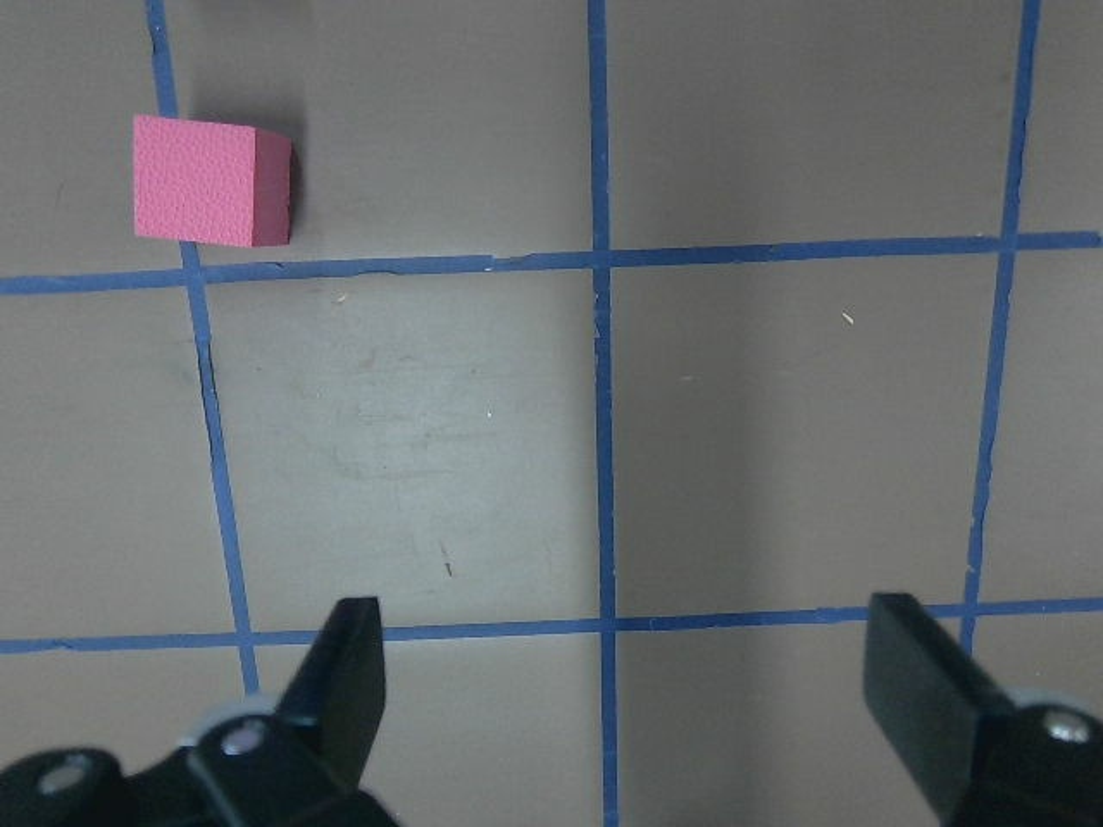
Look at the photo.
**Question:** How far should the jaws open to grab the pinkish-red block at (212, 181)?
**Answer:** Maybe 0.076 m.

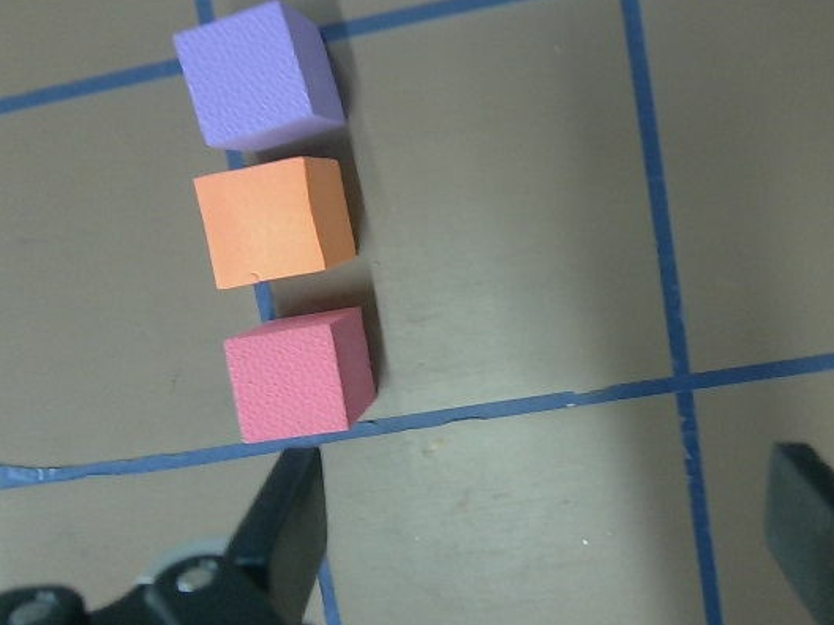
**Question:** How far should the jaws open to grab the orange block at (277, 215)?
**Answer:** Maybe 0.080 m.

